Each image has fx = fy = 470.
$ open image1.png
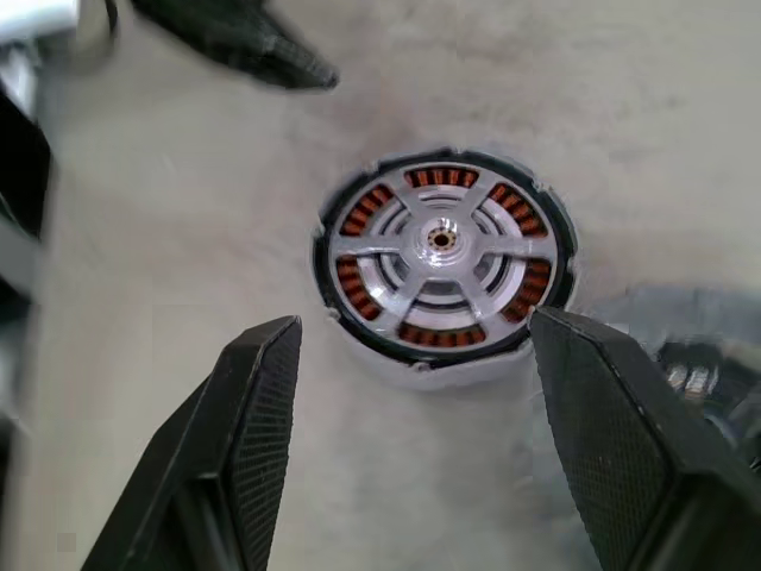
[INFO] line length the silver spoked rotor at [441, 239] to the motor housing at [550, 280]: 42 mm.
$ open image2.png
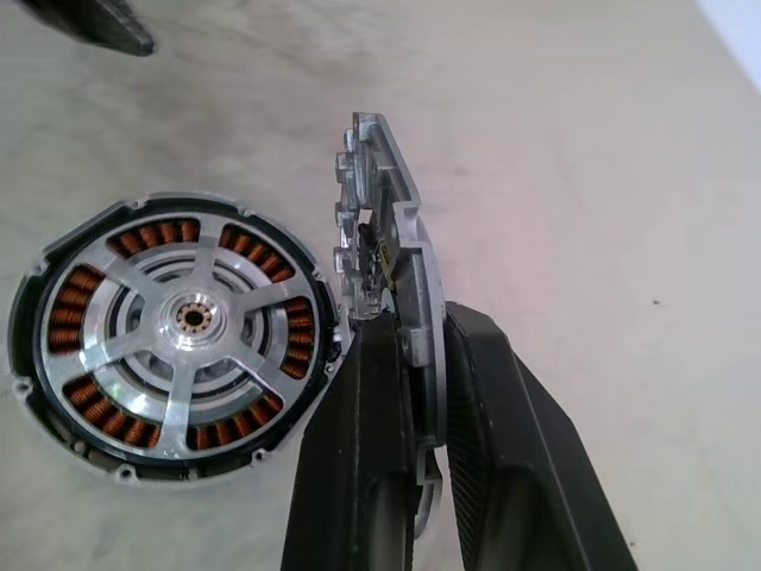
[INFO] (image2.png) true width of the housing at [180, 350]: 98 mm.
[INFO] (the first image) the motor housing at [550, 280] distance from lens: 162 mm.
